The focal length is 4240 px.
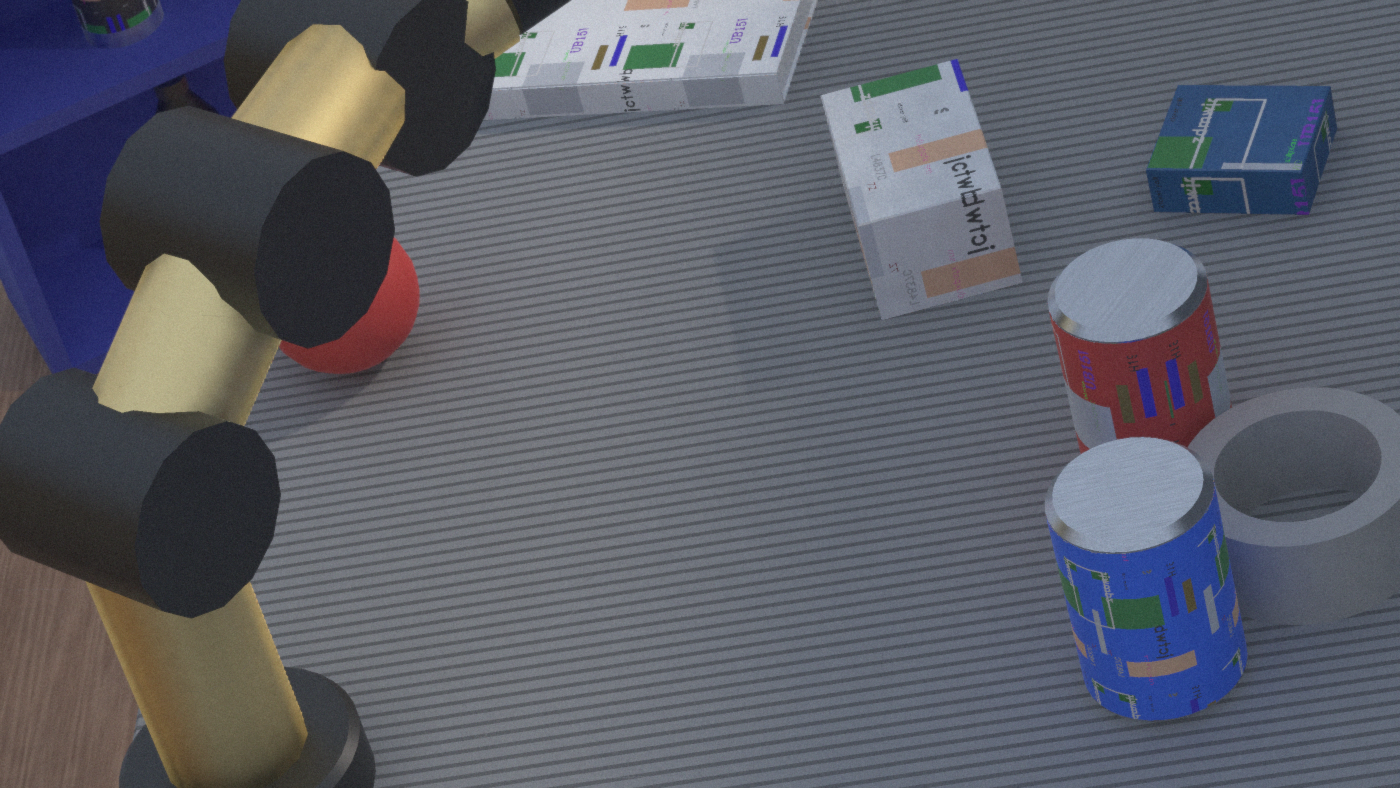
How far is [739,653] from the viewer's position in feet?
6.485

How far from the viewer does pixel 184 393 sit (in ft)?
5.997

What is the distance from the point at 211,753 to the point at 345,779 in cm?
6.4

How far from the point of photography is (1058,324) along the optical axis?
1.940 metres

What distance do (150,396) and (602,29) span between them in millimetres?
607

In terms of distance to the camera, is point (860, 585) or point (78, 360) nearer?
point (860, 585)

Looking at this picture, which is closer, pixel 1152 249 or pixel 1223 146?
pixel 1152 249

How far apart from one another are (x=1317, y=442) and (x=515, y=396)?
433 millimetres

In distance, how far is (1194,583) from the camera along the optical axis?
183.1cm

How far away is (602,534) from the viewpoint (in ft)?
6.775

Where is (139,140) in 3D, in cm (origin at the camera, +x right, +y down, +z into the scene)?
(-24.6, -11.1, 186.3)

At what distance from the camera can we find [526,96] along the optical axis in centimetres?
234.5

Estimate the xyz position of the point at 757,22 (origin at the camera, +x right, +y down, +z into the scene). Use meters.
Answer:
(0.032, -0.205, 2.339)

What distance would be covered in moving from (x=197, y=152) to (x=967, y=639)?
0.418 meters

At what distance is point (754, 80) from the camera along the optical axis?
7.558ft

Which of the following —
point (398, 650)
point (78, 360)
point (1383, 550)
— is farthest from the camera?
point (78, 360)

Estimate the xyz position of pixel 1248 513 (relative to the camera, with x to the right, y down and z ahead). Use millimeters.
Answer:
(255, 56, 1971)

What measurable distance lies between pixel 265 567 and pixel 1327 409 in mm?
534

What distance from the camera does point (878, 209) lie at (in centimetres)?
211.2

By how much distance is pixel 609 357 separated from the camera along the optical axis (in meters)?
2.172

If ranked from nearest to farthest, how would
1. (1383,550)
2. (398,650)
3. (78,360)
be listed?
1. (1383,550)
2. (398,650)
3. (78,360)

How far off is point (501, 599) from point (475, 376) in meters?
0.178
